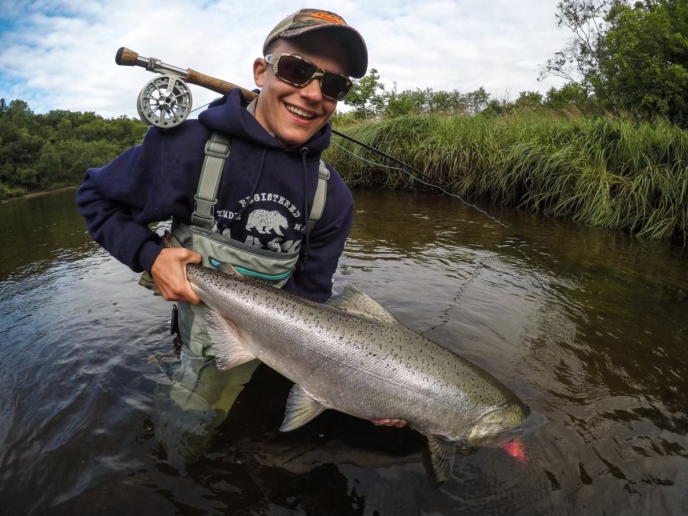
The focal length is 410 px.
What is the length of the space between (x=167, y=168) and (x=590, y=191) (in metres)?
8.93

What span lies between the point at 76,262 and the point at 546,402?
7.13m

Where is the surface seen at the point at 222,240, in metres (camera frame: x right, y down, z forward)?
(-0.75, -0.11, 2.51)

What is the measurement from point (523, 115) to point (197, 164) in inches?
529

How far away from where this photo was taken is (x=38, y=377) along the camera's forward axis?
3307 millimetres

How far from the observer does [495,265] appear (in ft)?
20.5

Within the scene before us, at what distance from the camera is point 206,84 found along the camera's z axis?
11.8 ft

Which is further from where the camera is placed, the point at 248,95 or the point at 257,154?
the point at 248,95

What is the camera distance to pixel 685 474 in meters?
2.41

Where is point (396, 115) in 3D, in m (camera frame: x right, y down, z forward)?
(2.06, -5.63, 16.23)

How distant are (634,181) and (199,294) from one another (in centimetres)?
874

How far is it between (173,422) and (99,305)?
2.71 metres

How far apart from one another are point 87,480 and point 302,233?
1935 millimetres

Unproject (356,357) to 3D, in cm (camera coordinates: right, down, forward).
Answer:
(7, 55, 224)

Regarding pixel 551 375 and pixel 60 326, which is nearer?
pixel 551 375

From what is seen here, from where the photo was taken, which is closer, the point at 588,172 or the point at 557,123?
the point at 588,172

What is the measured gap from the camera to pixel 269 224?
2.62 meters

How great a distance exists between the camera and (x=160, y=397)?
2998 millimetres

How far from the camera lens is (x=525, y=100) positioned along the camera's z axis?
69.1 ft

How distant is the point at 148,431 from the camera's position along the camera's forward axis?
9.04 ft

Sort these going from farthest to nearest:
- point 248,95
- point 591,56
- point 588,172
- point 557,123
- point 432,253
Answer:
point 591,56, point 557,123, point 588,172, point 432,253, point 248,95

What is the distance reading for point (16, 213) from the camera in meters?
14.5

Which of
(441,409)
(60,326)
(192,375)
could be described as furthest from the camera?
(60,326)
